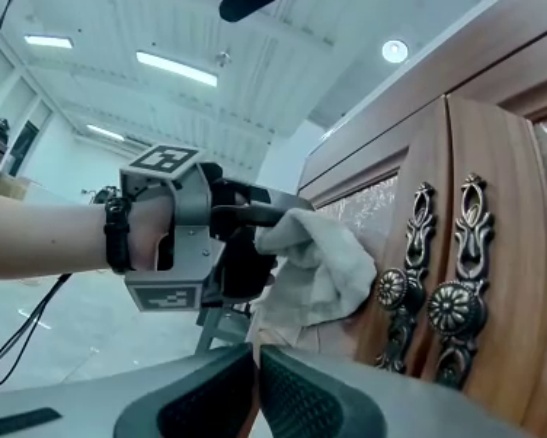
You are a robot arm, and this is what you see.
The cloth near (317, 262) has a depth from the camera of twenty centimetres.
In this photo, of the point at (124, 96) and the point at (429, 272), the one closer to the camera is the point at (429, 272).
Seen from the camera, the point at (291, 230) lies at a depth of twenty centimetres.
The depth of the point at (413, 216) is thirteen centimetres.
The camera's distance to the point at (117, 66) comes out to two hundred ninety-eight centimetres.
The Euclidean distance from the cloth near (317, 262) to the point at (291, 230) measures four centimetres.
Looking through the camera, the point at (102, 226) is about fourteen centimetres away.
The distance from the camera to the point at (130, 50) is two hundred sixty-one centimetres.
